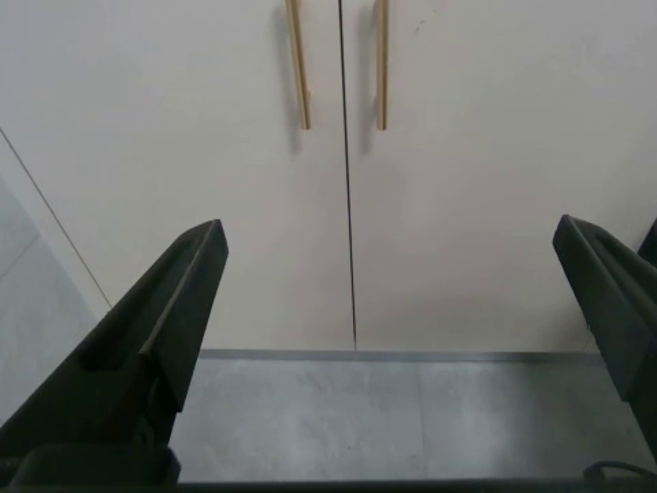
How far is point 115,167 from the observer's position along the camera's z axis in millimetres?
597

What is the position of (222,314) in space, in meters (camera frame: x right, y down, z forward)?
(-0.182, 0.117, 0.790)

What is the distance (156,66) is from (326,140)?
20.2cm

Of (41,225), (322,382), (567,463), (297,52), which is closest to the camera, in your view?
(297,52)

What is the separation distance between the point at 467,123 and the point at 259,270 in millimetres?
381

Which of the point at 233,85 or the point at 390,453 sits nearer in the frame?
the point at 233,85

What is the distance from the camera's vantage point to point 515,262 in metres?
0.668

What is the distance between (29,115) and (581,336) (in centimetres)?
89.9

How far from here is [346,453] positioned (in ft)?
2.683

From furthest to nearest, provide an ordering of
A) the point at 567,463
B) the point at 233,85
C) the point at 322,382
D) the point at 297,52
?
the point at 322,382 > the point at 567,463 > the point at 233,85 > the point at 297,52

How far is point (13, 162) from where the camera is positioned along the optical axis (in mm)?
600

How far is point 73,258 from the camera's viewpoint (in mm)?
714

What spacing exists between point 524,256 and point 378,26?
0.409 meters

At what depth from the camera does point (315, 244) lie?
26.37 inches

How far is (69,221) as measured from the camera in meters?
0.662

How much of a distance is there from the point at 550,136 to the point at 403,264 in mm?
277

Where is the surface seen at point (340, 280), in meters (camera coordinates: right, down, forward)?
(0.020, 0.054, 0.722)

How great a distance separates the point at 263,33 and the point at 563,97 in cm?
33.7

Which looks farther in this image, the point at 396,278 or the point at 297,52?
the point at 396,278

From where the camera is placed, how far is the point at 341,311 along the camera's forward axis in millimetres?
775

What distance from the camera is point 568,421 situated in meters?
0.833

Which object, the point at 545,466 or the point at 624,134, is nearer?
the point at 624,134

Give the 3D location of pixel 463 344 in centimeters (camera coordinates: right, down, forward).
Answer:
(25.3, 18.3, 82.0)
